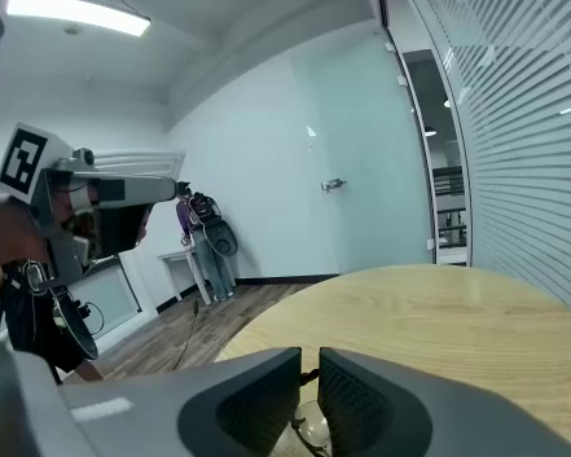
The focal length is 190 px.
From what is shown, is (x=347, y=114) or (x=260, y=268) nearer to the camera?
(x=347, y=114)

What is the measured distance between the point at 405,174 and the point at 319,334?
1.56 m

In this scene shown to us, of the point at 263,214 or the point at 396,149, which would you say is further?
the point at 263,214

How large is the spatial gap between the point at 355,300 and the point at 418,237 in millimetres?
1465

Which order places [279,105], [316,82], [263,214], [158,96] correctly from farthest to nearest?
[158,96]
[263,214]
[279,105]
[316,82]

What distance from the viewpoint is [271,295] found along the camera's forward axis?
2.04 metres

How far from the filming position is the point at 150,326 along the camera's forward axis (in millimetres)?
2034

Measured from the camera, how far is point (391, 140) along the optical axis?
4.555 feet

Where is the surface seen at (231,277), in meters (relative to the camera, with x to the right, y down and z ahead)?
(-0.714, 0.625, 2.474)

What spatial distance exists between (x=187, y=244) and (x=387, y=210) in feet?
7.19

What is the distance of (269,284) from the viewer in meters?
2.37

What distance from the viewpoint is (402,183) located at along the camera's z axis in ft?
4.66

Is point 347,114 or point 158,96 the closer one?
point 347,114

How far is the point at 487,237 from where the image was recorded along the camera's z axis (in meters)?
0.47

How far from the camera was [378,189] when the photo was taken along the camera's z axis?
152.6cm

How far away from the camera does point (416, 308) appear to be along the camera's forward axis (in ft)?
0.88

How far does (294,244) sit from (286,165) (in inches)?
31.80

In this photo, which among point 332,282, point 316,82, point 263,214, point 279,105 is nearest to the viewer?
point 332,282

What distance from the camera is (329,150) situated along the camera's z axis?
65.42 inches

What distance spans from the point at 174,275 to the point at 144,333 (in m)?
0.96

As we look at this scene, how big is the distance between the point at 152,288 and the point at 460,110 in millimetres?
3374

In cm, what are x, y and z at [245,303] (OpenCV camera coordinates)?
(-44.9, 80.4, 202.5)

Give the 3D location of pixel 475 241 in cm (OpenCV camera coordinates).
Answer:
(72.6, 2.9, 55.0)
